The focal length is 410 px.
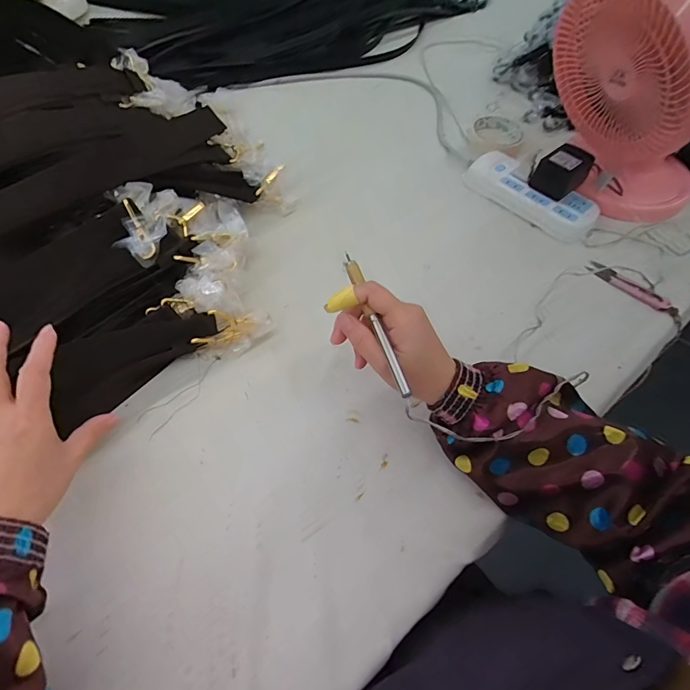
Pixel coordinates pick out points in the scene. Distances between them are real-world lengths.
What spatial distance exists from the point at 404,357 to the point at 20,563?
28.8cm

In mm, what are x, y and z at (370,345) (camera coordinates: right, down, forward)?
(21, 0, 337)

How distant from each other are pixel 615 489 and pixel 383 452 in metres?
0.187

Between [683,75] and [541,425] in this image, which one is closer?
[541,425]

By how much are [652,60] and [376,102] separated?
16.01 inches

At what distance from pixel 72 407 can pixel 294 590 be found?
0.247 meters

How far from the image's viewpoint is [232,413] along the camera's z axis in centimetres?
40.4

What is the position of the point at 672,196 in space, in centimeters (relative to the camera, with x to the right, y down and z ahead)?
(46.8, -21.1, 58.7)

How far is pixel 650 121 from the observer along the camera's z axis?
48.6cm

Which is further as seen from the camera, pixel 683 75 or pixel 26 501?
pixel 683 75

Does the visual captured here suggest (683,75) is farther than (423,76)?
No

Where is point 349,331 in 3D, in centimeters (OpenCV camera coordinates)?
(0.4, -1.1, 34.5)

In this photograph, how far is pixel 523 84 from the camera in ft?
2.539

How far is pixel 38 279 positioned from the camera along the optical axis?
0.435 metres

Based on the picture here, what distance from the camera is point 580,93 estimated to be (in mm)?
578

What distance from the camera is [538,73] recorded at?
29.49 inches

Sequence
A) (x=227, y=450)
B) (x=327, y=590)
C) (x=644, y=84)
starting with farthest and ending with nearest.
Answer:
1. (x=644, y=84)
2. (x=227, y=450)
3. (x=327, y=590)

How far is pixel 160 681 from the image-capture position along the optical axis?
29.4 centimetres

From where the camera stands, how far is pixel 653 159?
53.7 centimetres

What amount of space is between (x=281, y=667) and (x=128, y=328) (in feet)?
1.026

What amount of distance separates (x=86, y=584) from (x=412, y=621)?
0.838 feet

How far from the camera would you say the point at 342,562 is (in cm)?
33.7

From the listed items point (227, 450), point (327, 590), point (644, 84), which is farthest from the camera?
point (644, 84)
